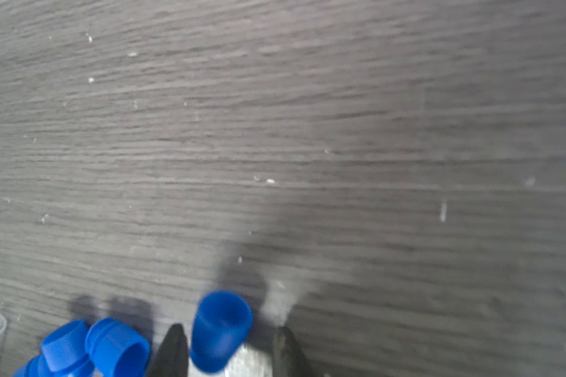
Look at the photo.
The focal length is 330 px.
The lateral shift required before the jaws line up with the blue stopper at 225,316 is 5 mm to the left.
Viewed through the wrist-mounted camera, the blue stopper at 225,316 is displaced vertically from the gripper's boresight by 9 mm up.
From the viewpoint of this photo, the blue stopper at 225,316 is 91 mm away.
